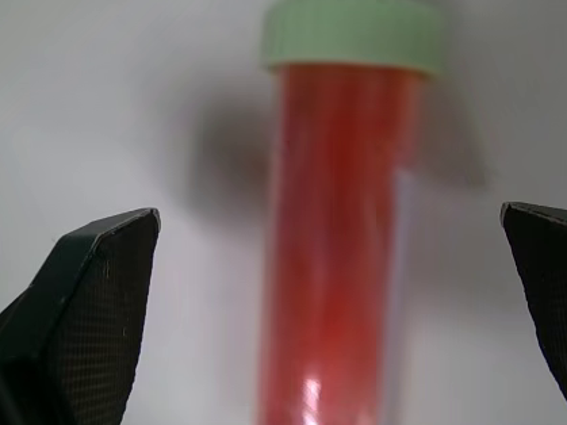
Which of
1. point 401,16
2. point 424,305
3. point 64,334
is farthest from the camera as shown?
point 424,305

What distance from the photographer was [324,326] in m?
0.10

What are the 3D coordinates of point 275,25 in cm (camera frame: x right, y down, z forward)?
(-0.1, -3.5, 9.8)

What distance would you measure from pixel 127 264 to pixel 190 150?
0.136 ft

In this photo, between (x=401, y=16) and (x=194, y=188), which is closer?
(x=401, y=16)

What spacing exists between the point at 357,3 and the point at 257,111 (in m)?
0.04

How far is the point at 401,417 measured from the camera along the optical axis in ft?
0.39

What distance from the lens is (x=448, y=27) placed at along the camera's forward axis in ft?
0.36

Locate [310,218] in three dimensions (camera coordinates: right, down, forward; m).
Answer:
(0.005, 0.001, 0.094)

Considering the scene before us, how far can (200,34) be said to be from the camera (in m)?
0.12

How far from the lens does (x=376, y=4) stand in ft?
0.30

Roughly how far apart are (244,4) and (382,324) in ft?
0.24

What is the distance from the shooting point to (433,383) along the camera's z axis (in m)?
0.12

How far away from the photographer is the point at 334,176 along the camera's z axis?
0.09m

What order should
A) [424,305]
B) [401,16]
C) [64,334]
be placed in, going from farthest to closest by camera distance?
[424,305] > [401,16] > [64,334]

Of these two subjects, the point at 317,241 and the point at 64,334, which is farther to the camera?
the point at 317,241

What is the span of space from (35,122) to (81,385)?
0.259ft

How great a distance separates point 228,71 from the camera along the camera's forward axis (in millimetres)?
118

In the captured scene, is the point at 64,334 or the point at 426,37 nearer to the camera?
the point at 64,334

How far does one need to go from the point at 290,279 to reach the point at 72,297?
0.04 metres

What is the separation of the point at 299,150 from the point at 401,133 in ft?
0.06

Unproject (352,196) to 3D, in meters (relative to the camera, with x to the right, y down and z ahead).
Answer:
(0.012, -0.003, 0.093)

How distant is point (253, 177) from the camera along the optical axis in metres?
0.12
